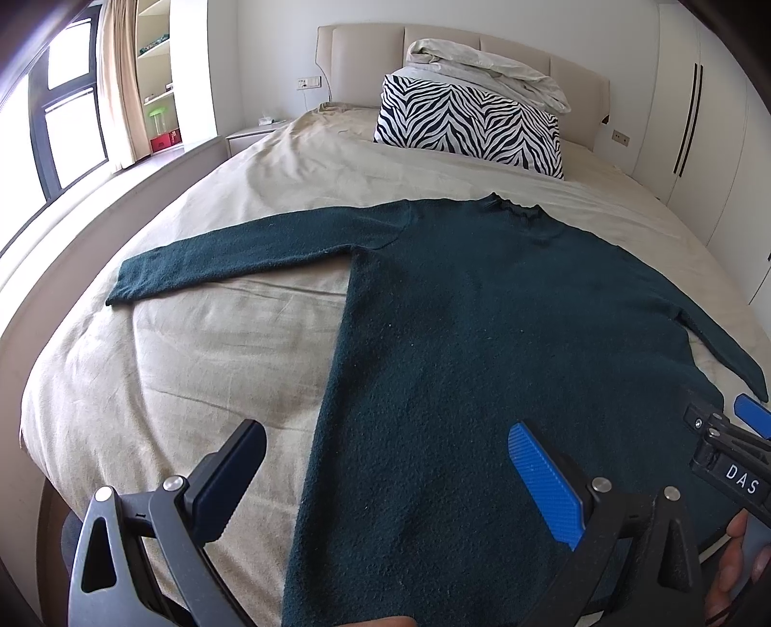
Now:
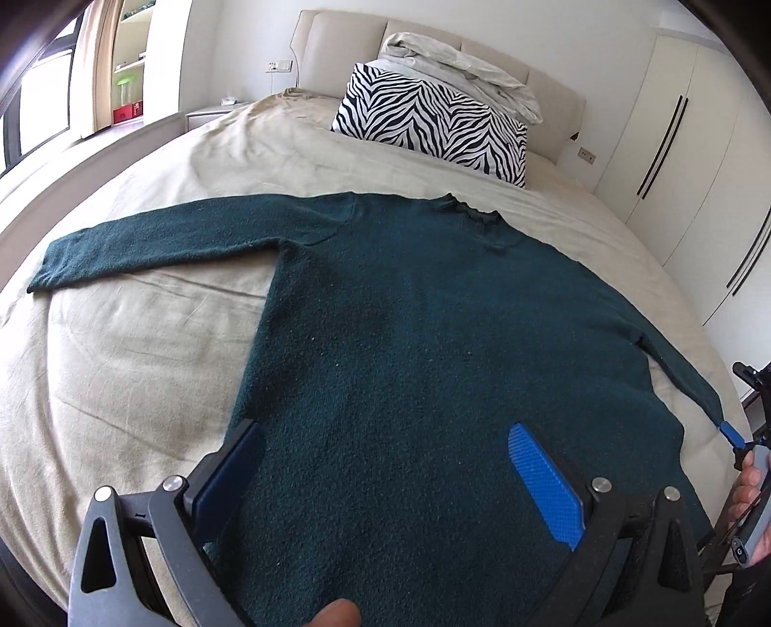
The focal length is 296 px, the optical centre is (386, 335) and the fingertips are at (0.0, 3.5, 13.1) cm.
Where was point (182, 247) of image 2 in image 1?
[263, 257]
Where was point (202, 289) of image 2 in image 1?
[287, 291]
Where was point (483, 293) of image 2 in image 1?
[530, 281]
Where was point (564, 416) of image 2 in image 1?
[606, 386]
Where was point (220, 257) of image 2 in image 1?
[300, 263]
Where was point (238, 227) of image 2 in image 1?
[310, 238]
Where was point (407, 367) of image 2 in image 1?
[469, 345]
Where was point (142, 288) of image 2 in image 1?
[231, 293]
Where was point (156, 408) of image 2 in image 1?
[256, 388]
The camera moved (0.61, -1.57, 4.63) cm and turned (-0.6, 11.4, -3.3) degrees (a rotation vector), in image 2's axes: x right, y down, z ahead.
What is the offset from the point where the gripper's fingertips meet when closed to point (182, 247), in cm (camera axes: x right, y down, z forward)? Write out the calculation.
In image 1: (263, 257)
Lens distortion: too large to triangulate
Depth: about 23.9 cm
Right of the camera: about -20.7 cm
Down from the camera: about -9.0 cm
Offset = (right, down, depth) - fingertips = (-20.7, -9.0, 23.9) - (0.0, 3.5, 13.1) = (-20.7, -12.5, 10.8) cm
Is that point where the fingertips would close? no
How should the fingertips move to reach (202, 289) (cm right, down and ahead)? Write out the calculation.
In image 1: (287, 291)
Lens distortion: too large to triangulate
Depth: about 22.1 cm
Right of the camera: about -16.2 cm
Down from the camera: about -4.0 cm
Offset = (right, down, depth) - fingertips = (-16.2, -4.0, 22.1) - (0.0, 3.5, 13.1) = (-16.2, -7.5, 9.0) cm
Is that point where the fingertips would close? no
